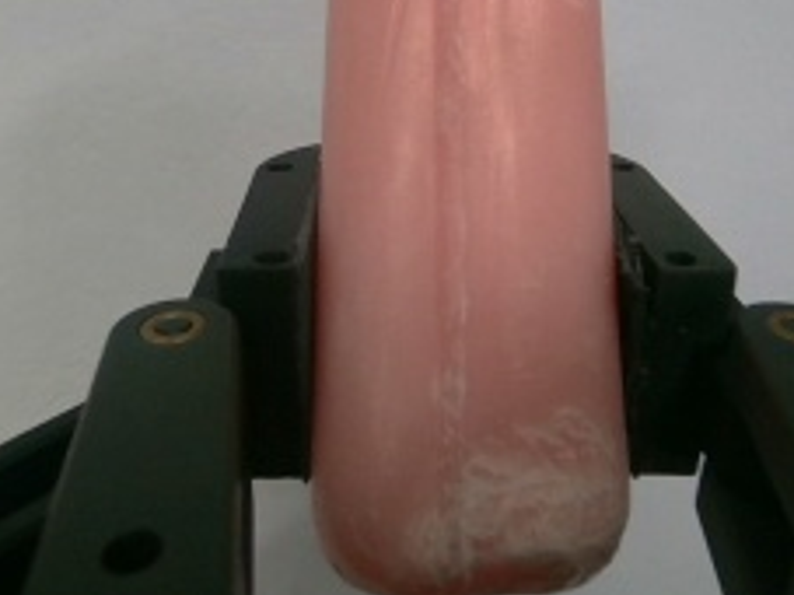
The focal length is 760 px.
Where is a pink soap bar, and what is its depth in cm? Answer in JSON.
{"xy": [470, 432], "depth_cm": 7.4}
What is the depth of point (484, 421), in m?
0.075
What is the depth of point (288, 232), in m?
0.085
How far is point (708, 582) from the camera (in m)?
0.143
